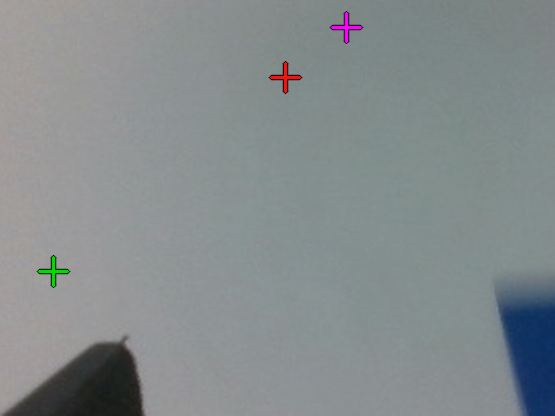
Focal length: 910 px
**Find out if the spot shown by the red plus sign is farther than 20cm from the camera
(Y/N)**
Y

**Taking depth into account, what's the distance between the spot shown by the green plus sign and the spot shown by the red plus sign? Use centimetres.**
14.9cm

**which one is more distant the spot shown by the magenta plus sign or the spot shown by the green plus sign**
the spot shown by the magenta plus sign

